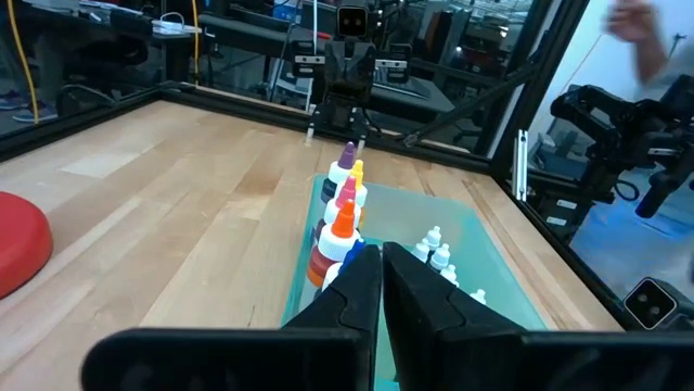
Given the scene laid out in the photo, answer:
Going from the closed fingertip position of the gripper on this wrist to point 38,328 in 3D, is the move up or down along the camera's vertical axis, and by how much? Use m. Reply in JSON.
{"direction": "down", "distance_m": 0.068}

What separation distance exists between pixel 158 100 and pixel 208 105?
99mm

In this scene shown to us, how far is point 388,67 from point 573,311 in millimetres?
414

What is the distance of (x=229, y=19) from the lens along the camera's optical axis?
100.0 cm

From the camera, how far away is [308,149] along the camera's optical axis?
26.64 inches

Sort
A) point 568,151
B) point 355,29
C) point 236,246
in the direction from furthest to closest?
1. point 568,151
2. point 355,29
3. point 236,246

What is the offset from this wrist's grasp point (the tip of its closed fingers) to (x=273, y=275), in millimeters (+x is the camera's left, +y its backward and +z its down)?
(83, -227, 54)

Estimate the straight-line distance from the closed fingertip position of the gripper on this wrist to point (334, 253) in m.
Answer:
0.132

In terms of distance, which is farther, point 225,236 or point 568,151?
point 568,151

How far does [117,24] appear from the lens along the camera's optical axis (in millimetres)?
1563

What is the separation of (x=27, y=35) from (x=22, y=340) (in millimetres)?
2124

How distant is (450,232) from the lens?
42.4cm

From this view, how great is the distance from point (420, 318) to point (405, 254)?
1.17 inches

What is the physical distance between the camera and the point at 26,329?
0.756 feet

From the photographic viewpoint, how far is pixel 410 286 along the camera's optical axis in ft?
0.249

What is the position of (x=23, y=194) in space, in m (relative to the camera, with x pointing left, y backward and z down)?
(0.331, -0.352, -0.004)

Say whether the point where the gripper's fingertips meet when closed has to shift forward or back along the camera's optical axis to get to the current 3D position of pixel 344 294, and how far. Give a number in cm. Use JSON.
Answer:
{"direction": "back", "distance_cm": 3.9}

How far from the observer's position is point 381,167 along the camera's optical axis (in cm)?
67.1

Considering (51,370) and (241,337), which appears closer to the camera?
(241,337)

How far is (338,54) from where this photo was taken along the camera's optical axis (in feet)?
1.726

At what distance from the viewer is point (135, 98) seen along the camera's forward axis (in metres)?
0.644

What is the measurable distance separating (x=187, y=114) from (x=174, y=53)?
49.45 inches

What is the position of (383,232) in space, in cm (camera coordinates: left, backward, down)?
(-4.0, -42.8, 4.1)

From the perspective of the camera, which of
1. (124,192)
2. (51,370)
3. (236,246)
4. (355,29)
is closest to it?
(51,370)

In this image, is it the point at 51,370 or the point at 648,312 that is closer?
the point at 51,370

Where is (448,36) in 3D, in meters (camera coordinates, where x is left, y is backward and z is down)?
(-0.821, -2.917, -1.359)

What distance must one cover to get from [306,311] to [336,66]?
0.512 meters
